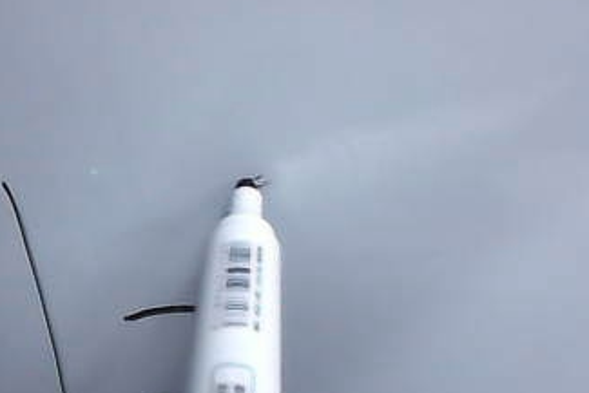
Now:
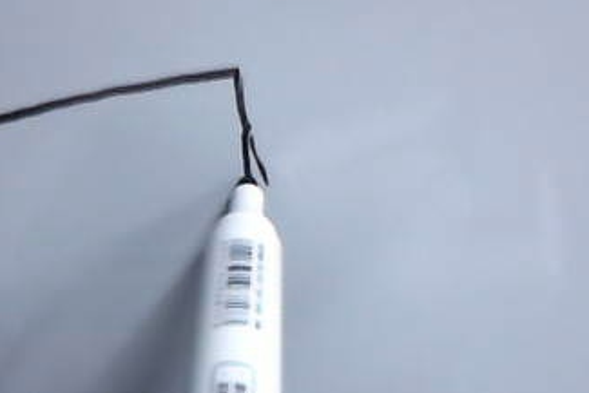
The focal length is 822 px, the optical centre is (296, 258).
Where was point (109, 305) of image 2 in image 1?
[397, 384]
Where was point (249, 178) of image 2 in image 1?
moved
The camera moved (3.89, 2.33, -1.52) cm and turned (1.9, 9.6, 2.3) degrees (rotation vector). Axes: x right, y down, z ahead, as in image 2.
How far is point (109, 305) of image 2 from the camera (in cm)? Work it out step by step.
Same point in image 1: (397, 384)
Lens distortion: small
Without the rotation = (397, 384) rotated by (-1.9, -9.6, -2.3) degrees = (264, 410)
Shift in x = 264 - 109 = 155 px
Pixels from centre = 264 - 296 = -32 px
Depth = (focal length × move right - pixels from centre × move ahead) / shift = (822 × 3.89 - (-32) × (-1.52)) / 155 = (3197.58 - 48.64) / 155 = 3148.94 / 155 = 20.3 cm
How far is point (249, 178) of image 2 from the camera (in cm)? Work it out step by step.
Same point in image 1: it moved, so can't triangulate
Depth ≈ 17.9 cm
